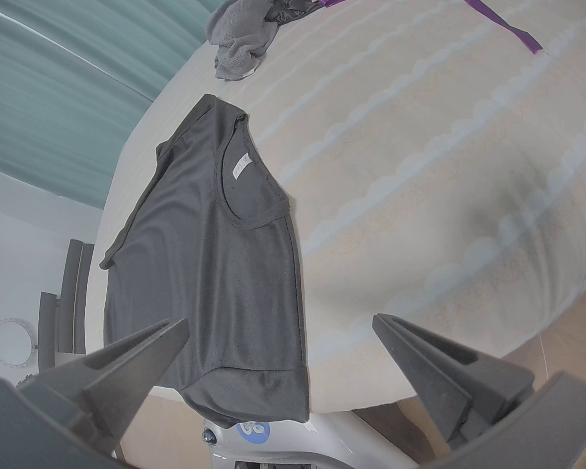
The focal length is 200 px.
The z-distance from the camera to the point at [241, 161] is 24 cm.
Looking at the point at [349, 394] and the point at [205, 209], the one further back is the point at [205, 209].
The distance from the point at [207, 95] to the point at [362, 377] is 48 cm.
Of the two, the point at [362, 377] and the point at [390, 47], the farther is the point at [390, 47].
